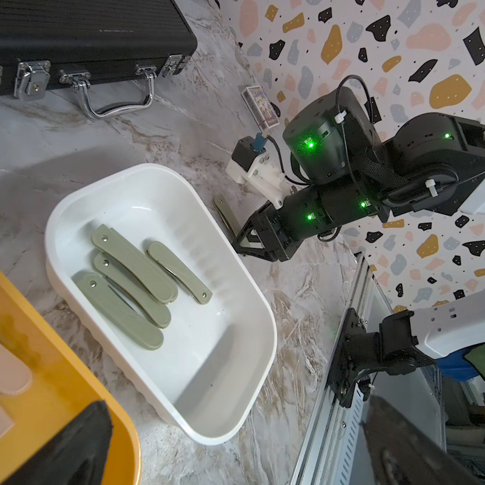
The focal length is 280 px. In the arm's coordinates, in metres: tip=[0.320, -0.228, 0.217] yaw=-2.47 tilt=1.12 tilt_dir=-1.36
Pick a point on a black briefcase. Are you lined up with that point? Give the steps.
Black briefcase: at (19, 48)
Going straight down, the gripper lands at: (74, 409)
Gap right in the picture ≈ -0.116 m
Gap up in the picture ≈ 0.246 m
Picture right, in the arm's axes = (cos(yaw), sin(yaw)) = (cos(-2.47), sin(-2.47)) = (-0.783, -0.622)
Picture up, in the arm's axes = (-sin(yaw), cos(yaw)) = (0.622, -0.783)
Move = gap right · picture right + gap up · picture up = -0.116 · (-0.783, -0.622) + 0.246 · (0.622, -0.783) = (0.244, -0.120) m
Goal = tip + move = (0.320, -0.228) + (0.244, -0.120) = (0.564, -0.348) m
Distance to move = √(0.244² + (-0.120)²) = 0.272 m
Lined up (within 0.02 m)? 0.272 ≥ 0.02, so no
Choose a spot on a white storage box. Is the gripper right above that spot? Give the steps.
White storage box: at (200, 378)
Going straight down, the gripper lands at: (74, 409)
Gap right in the picture ≈ 0.123 m
Gap up in the picture ≈ 0.028 m
Picture right, in the arm's axes = (cos(yaw), sin(yaw)) = (cos(-2.47), sin(-2.47)) = (-0.783, -0.622)
Picture up, in the arm's axes = (-sin(yaw), cos(yaw)) = (0.622, -0.783)
Move = gap right · picture right + gap up · picture up = 0.123 · (-0.783, -0.622) + 0.028 · (0.622, -0.783) = (-0.079, -0.098) m
Goal = tip + move = (0.320, -0.228) + (-0.079, -0.098) = (0.241, -0.326) m
Distance to move = √((-0.079)² + (-0.098)²) = 0.126 m
Lined up (within 0.02 m)? 0.126 ≥ 0.02, so no
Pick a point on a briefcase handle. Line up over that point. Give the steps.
Briefcase handle: at (76, 79)
Going straight down, the gripper lands at: (74, 409)
Gap right in the picture ≈ -0.075 m
Gap up in the picture ≈ 0.285 m
Picture right, in the arm's axes = (cos(yaw), sin(yaw)) = (cos(-2.47), sin(-2.47)) = (-0.783, -0.622)
Picture up, in the arm's axes = (-sin(yaw), cos(yaw)) = (0.622, -0.783)
Move = gap right · picture right + gap up · picture up = -0.075 · (-0.783, -0.622) + 0.285 · (0.622, -0.783) = (0.236, -0.177) m
Goal = tip + move = (0.320, -0.228) + (0.236, -0.177) = (0.556, -0.405) m
Distance to move = √(0.236² + (-0.177)²) = 0.295 m
Lined up before moving (within 0.02 m)? 0.295 ≥ 0.02, so no
